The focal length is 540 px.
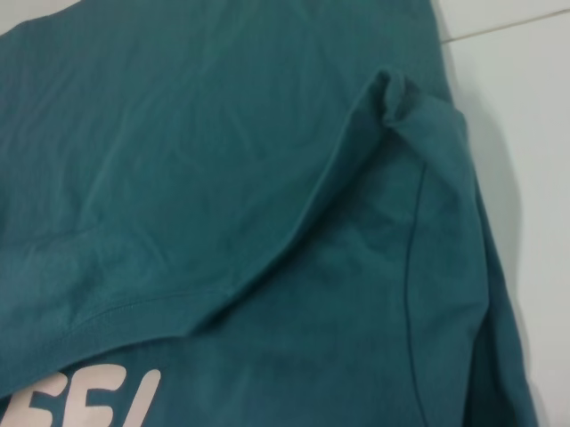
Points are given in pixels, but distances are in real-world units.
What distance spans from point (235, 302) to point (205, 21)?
0.785 feet

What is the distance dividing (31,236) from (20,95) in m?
0.162

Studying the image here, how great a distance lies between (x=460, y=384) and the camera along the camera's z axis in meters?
0.218

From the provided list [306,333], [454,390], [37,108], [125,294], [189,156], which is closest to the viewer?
[454,390]

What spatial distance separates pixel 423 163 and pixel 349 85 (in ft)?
0.249

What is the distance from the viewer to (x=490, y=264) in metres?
0.237

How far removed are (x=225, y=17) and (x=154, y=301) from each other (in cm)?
22.6

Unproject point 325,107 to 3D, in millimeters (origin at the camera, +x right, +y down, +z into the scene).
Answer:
(21, -64, 320)

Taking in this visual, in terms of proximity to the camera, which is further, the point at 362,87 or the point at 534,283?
the point at 362,87

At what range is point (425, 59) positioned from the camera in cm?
30.9

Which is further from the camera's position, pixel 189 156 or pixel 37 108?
pixel 37 108

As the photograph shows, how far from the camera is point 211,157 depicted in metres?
0.335

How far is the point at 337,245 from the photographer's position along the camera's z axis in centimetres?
27.0

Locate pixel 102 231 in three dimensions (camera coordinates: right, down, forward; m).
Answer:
(-0.115, 0.010, 0.334)

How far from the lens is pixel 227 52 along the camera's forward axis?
38.2cm

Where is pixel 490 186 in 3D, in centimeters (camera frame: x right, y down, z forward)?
(9.5, -1.4, 25.7)

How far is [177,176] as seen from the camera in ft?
1.105

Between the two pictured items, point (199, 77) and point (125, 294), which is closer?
point (125, 294)

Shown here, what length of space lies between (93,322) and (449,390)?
19.0 cm

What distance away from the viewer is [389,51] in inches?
12.70

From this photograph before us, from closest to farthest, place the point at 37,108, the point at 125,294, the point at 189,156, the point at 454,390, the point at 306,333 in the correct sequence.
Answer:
the point at 454,390 → the point at 306,333 → the point at 125,294 → the point at 189,156 → the point at 37,108

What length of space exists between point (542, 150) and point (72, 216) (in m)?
0.280

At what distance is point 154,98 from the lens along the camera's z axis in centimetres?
38.7
